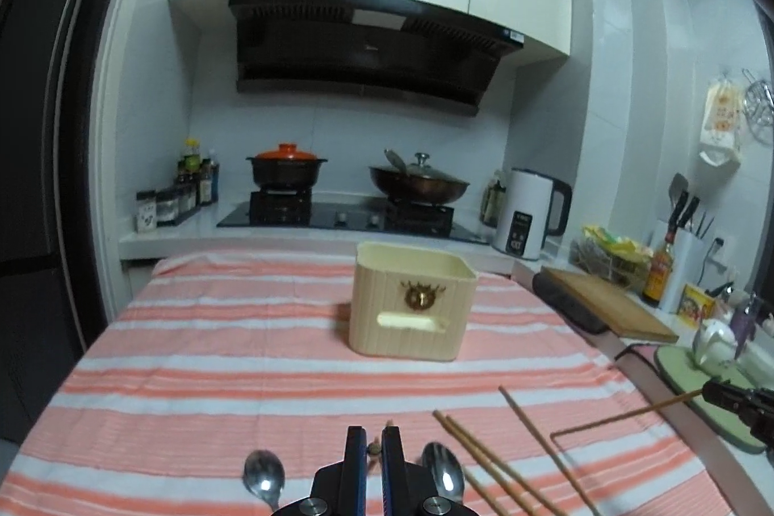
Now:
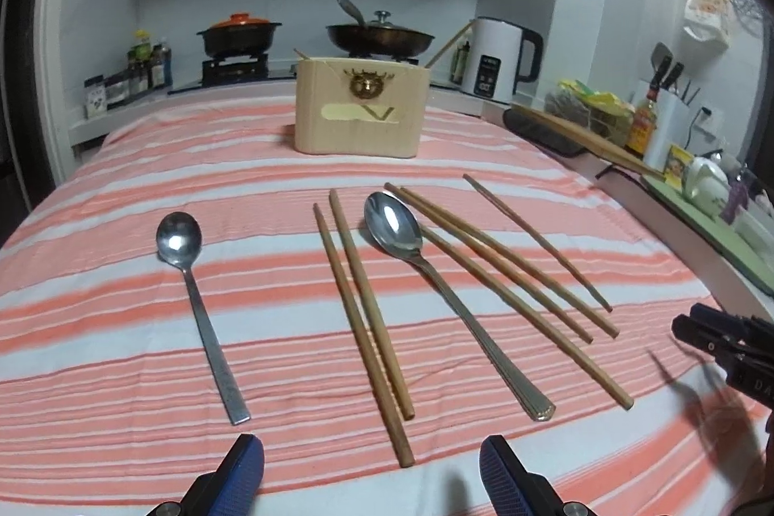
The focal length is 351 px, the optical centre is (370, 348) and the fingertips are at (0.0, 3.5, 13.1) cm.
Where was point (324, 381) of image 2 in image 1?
out of view
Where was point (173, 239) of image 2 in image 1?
[264, 482]
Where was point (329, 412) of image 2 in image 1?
out of view
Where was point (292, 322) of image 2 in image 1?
out of view
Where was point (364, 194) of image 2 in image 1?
[416, 426]
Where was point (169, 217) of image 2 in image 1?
[257, 456]
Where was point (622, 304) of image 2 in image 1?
out of view
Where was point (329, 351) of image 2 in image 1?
out of view
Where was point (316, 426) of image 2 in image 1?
out of view
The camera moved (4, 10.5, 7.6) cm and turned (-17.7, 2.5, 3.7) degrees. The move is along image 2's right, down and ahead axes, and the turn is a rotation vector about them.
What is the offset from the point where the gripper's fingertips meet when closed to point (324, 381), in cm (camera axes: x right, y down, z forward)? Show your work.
In image 1: out of view, so can't triangulate
Depth by eye ≈ 16.4 cm
Right of the camera = (x − centre x) × depth ÷ focal length = (324 − 370) × 16.4 ÷ 351 = -2.1 cm
Down from the camera = (y − centre y) × depth ÷ focal length = (381 − 348) × 16.4 ÷ 351 = 1.5 cm
Offset = (right, down, depth) − fingertips = (-2.1, 1.5, 16.4) − (0.0, 3.5, 13.1) = (-2.1, -2.0, 3.3) cm
Is that point where the fingertips would close? no
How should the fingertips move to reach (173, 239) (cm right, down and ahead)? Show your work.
In image 1: (264, 482)
Lens distortion: too large to triangulate
Depth by eye ≈ 21.0 cm
Right of the camera ≈ -13.8 cm
Down from the camera ≈ -7.6 cm
Offset = (right, down, depth) − fingertips = (-13.8, -7.6, 21.0) − (0.0, 3.5, 13.1) = (-13.8, -11.1, 7.9) cm
Is that point where the fingertips would close? no
